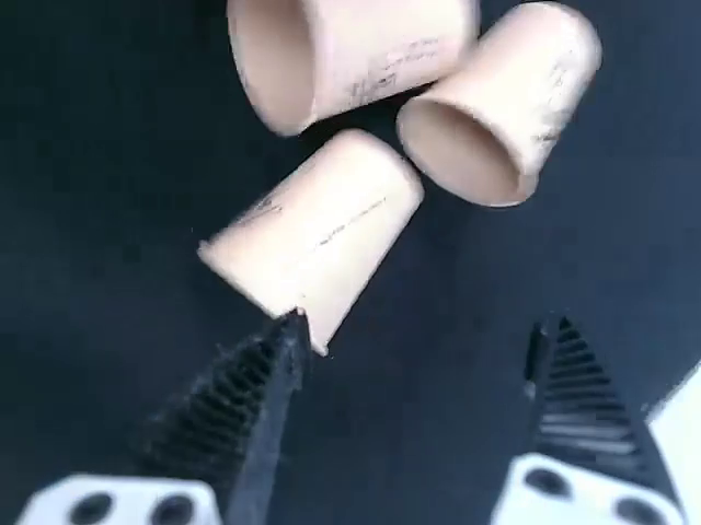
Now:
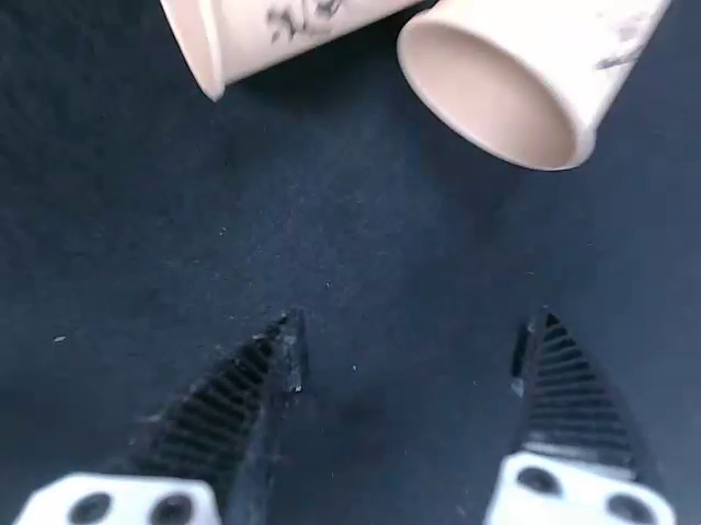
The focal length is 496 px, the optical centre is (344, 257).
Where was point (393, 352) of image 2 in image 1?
[359, 341]
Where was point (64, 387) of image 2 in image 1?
[90, 356]
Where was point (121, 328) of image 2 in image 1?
[150, 304]
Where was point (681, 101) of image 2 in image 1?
[563, 163]
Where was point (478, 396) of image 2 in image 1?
[417, 383]
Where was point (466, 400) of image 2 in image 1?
[408, 387]
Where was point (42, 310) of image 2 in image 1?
[87, 282]
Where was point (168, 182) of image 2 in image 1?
[210, 183]
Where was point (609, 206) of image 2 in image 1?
[515, 235]
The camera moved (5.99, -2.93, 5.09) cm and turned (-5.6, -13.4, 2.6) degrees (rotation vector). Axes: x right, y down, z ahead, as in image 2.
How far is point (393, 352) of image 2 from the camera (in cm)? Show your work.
Same point in image 1: (359, 341)
Lens distortion: small
Corrected for the turn = (359, 341) rotated by (5.6, 13.4, -2.6) degrees = (480, 290)
Disparity in x = 480 - 393 = 87 px
Pixels from centre = 480 - 344 = 136 px
Depth = (focal length * move right - pixels from centre * move ahead) / disparity = (496 * 5.99 - 136 * 5.09) / 87 = (2971.04 - 692.24) / 87 = 2278.8 / 87 = 26.2 cm
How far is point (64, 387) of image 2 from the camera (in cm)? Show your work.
Same point in image 1: (90, 356)
Lens distortion: small
Corrected for the turn = (90, 356) rotated by (5.6, 13.4, -2.6) degrees = (229, 308)
Disparity in x = 229 - 64 = 165 px
Pixels from centre = 229 - 344 = -115 px
Depth = (focal length * move right - pixels from centre * move ahead) / disparity = (496 * 5.99 - (-115) * 5.09) / 165 = (2971.04 - (-585.35)) / 165 = 3556.39 / 165 = 21.6 cm
